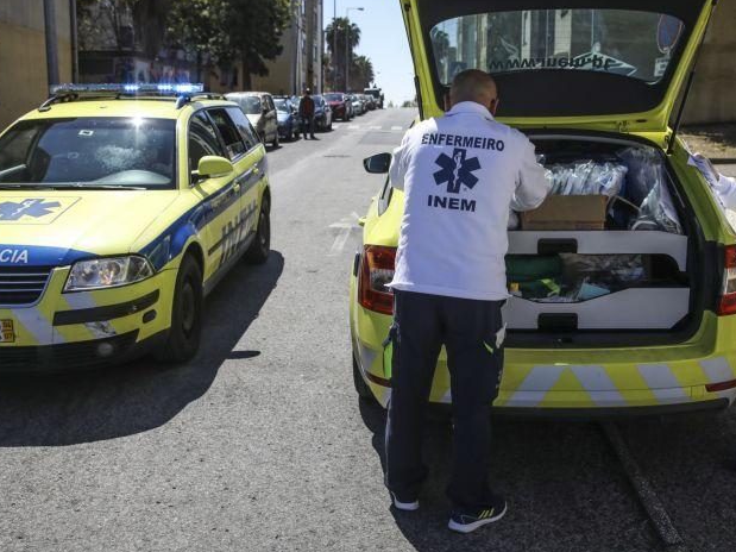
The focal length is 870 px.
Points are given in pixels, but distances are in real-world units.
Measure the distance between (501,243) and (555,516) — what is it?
46.4 inches

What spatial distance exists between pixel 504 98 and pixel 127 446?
2714 mm

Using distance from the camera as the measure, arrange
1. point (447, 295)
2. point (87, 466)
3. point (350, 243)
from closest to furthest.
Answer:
1. point (447, 295)
2. point (87, 466)
3. point (350, 243)

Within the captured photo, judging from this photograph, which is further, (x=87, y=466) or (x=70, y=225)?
(x=70, y=225)

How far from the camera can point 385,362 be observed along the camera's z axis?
3721mm

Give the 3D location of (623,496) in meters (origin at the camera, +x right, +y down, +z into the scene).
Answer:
(1.11, 0.96, 3.76)

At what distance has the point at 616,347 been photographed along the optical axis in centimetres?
385

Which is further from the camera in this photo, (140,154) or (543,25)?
(140,154)

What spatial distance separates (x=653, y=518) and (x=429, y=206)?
1558 mm

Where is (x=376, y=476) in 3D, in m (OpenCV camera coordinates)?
(0.04, 0.91, 3.96)

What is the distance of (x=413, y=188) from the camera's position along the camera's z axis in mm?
3389

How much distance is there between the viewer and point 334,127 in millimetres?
39586

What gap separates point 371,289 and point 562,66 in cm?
176

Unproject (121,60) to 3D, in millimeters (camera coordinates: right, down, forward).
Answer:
(-11451, -10043, 40365)

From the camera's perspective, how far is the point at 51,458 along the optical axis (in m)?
4.14

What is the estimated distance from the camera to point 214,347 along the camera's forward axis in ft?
19.3

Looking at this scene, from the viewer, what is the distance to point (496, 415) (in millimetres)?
3713

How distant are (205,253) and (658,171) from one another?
9.99ft

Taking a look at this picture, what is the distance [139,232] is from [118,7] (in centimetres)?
5198

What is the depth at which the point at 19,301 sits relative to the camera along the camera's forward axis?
4.58m

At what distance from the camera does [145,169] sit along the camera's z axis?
6099mm

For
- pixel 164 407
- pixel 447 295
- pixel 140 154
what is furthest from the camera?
pixel 140 154

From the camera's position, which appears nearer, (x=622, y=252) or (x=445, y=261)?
(x=445, y=261)
